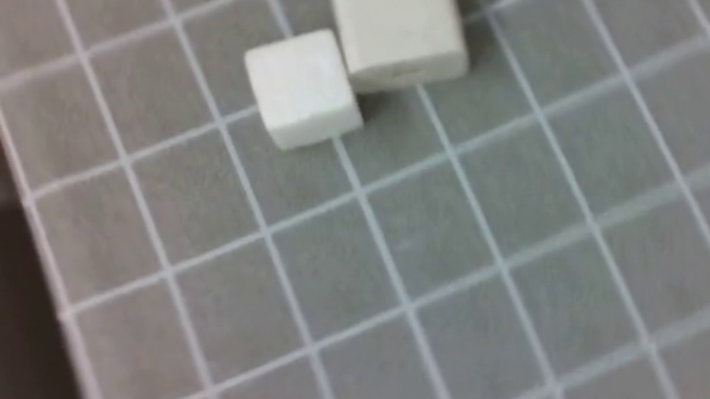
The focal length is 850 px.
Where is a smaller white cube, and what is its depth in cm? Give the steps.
Position in the image: (304, 86)
Endpoints: (285, 39), (319, 141)
Apparent size = sqrt((319 - 285)^2 + (141 - 39)^2) = 108 px
Physical size: about 4.1 cm
Depth = focal length * physical size / apparent size = 850 * 4.1 / 108 = 32.3 cm
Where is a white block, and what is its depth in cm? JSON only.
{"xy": [393, 6], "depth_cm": 33.1}
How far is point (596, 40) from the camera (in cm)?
36.1
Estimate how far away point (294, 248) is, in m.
0.339
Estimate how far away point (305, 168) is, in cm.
34.6
